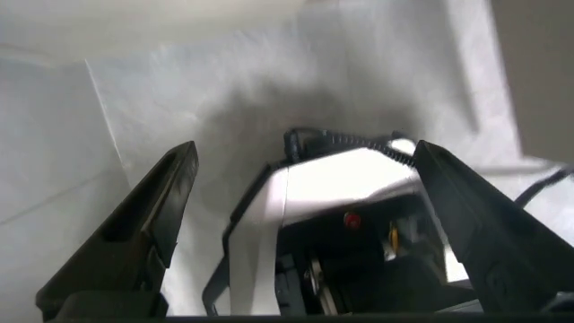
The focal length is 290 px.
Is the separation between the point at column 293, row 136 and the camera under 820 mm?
Yes.

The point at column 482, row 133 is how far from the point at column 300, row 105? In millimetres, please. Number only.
492

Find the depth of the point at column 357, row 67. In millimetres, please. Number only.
693

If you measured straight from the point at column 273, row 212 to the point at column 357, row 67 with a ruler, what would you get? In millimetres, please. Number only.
419

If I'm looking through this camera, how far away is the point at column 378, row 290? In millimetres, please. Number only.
400

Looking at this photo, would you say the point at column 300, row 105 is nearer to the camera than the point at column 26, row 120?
No.

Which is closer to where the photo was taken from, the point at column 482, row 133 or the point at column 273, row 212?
point at column 273, row 212

